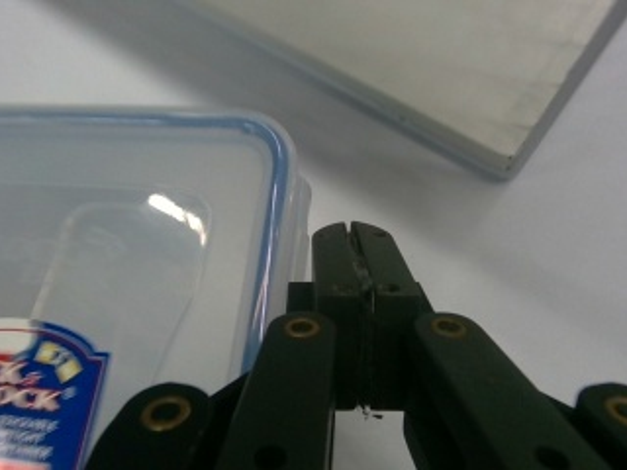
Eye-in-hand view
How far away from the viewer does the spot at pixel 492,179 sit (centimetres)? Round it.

19cm

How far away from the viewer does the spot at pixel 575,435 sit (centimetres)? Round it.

5cm

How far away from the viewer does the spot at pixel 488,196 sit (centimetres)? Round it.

18cm

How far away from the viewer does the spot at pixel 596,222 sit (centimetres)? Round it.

17cm

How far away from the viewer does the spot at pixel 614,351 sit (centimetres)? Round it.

16cm

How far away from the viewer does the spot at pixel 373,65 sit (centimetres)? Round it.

20cm

